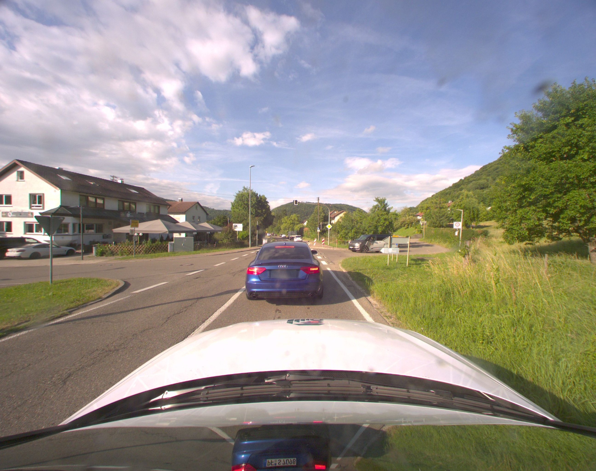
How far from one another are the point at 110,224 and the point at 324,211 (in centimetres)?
3932

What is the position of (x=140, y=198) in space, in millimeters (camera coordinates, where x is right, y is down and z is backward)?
(-25590, -5620, -35335)

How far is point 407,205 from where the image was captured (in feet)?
257

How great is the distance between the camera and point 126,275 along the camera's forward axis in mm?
10362

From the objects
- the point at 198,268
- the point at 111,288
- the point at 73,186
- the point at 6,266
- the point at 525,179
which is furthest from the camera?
the point at 73,186

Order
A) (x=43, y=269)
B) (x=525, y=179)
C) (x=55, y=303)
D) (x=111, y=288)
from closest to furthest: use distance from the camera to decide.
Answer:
(x=55, y=303) → (x=111, y=288) → (x=525, y=179) → (x=43, y=269)

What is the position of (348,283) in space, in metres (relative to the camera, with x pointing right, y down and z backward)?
(1.48, 1.54, -7.08)

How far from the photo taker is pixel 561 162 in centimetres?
925

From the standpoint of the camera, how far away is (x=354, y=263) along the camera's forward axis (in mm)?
11115

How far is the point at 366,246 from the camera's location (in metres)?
21.6

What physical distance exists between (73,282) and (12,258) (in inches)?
821

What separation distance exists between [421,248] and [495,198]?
1774 centimetres

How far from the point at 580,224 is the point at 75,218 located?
1548 inches

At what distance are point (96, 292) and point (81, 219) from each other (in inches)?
1131

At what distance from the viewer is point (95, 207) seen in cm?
2799

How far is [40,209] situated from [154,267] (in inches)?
932

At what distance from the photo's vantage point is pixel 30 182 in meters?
24.8

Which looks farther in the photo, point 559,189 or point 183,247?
point 183,247

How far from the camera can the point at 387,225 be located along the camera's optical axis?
28.9 m

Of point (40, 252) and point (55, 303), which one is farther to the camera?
point (40, 252)

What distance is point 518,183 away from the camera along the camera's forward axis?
961cm

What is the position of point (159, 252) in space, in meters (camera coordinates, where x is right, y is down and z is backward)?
(-14.46, 1.86, -22.55)

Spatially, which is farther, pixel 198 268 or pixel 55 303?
pixel 198 268
